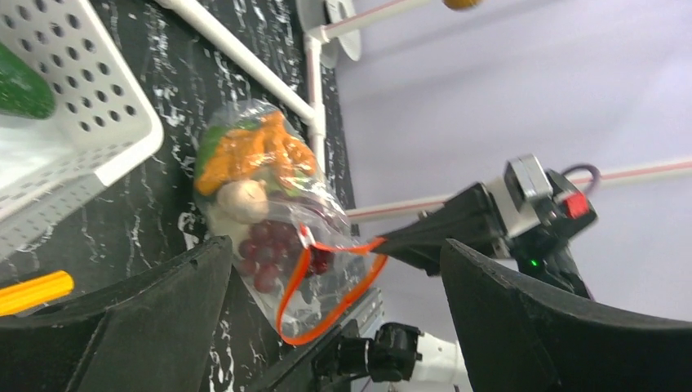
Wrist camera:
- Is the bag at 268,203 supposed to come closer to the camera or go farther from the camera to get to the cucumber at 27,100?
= closer
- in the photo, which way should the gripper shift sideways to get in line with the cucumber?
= left
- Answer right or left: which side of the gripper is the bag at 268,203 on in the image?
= left
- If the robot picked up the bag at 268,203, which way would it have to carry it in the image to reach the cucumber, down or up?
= up
